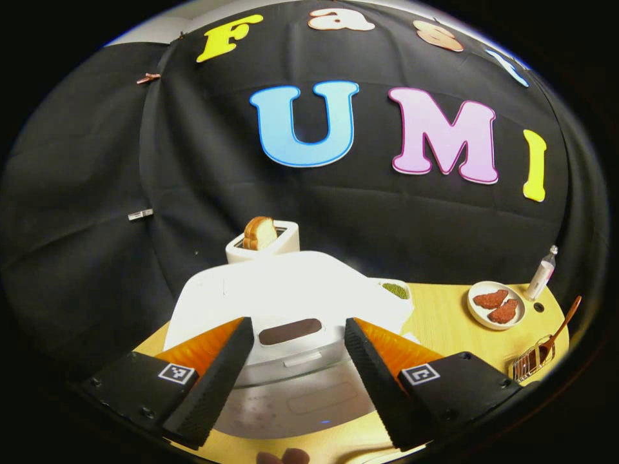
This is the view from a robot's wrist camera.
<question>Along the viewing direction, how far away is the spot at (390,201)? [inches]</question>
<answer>Roughly 21.2 inches.</answer>
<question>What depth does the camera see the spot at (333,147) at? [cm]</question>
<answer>Roughly 51.3 centimetres.</answer>
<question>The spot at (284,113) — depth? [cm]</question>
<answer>Roughly 49.5 centimetres.</answer>
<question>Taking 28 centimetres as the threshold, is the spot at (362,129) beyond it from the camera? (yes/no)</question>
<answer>Yes.</answer>
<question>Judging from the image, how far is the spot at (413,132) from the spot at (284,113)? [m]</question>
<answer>Roughly 0.362 metres.</answer>
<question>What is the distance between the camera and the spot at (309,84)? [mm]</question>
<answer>Roughly 445 millimetres.</answer>
